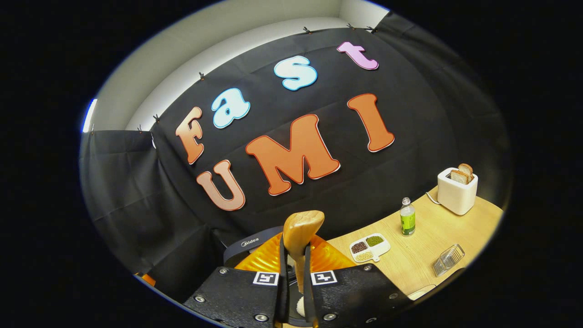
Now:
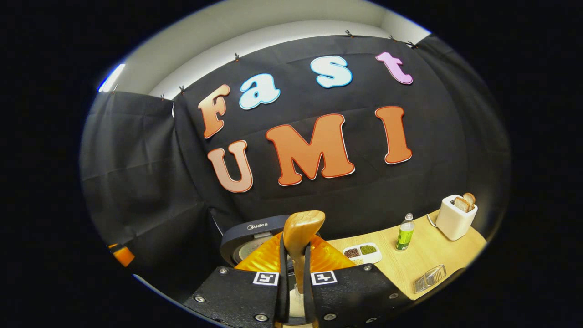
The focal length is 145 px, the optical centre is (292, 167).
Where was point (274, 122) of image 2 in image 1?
[251, 135]
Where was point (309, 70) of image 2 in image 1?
[274, 76]
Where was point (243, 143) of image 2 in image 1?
[226, 162]
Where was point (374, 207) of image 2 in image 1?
[370, 197]
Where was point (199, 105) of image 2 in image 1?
[176, 132]
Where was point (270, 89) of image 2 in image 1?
[240, 103]
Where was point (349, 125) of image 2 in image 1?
[324, 123]
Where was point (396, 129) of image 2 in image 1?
[373, 116]
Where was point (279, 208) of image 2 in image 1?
[277, 217]
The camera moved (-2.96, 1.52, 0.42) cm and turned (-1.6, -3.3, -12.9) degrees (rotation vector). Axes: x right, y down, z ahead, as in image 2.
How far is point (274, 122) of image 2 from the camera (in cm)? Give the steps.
Match in image 1: (251, 135)
Lens distortion: too large to triangulate
Depth ≈ 65.6 cm
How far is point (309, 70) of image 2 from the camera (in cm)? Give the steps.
Match in image 1: (274, 76)
Lens distortion: too large to triangulate
Depth ≈ 57.6 cm
